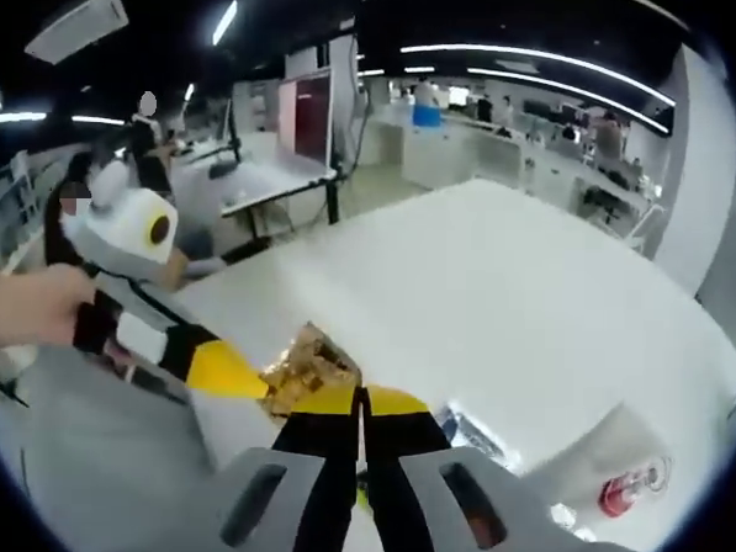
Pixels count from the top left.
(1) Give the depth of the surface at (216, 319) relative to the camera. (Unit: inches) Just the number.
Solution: 15.2
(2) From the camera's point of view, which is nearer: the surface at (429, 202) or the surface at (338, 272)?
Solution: surface at (338, 272)
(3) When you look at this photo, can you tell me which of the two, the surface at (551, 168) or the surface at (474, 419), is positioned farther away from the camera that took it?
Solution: surface at (551, 168)
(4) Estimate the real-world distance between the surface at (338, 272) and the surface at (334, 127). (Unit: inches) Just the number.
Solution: 12.8
